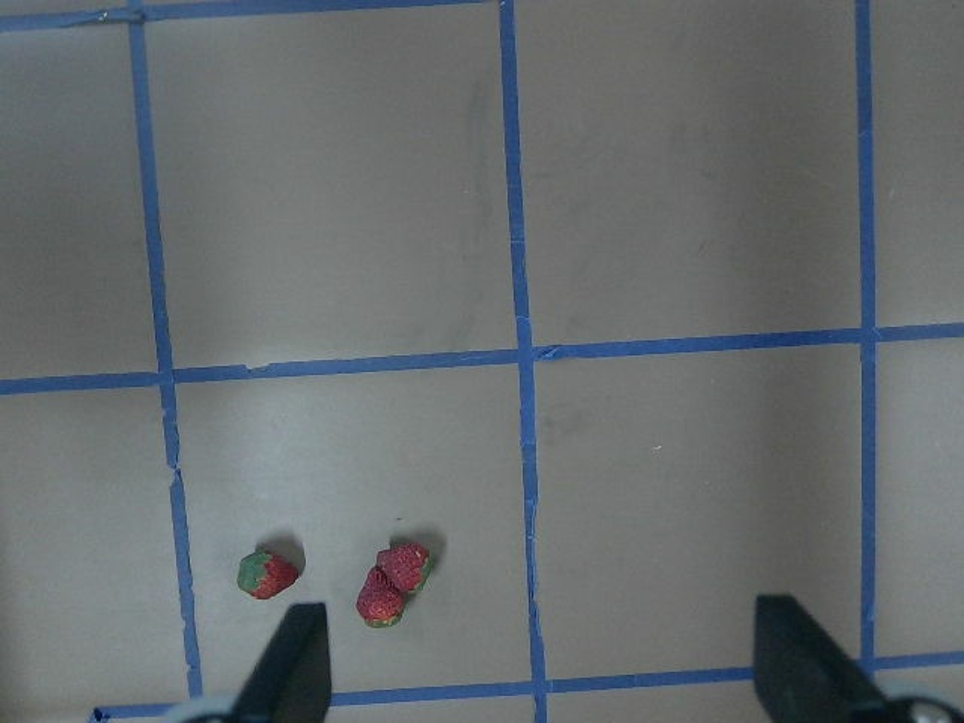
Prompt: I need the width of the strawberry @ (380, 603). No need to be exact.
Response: 3 cm

